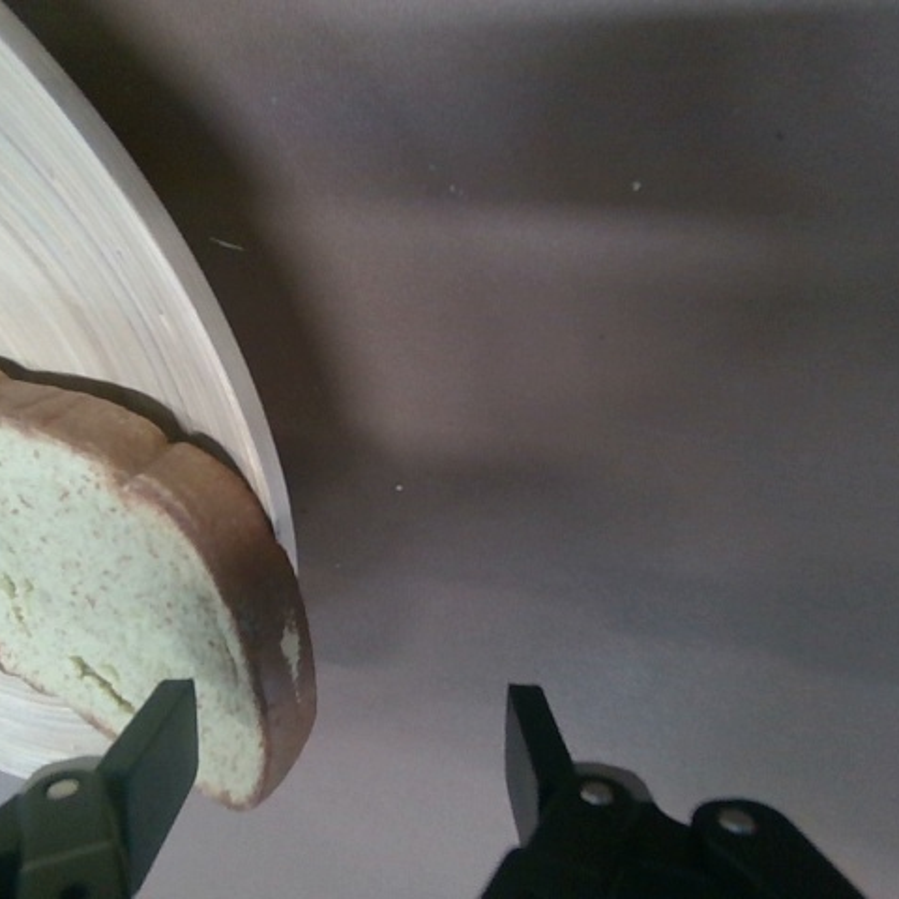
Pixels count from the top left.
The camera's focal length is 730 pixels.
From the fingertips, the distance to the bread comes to 6 centimetres.
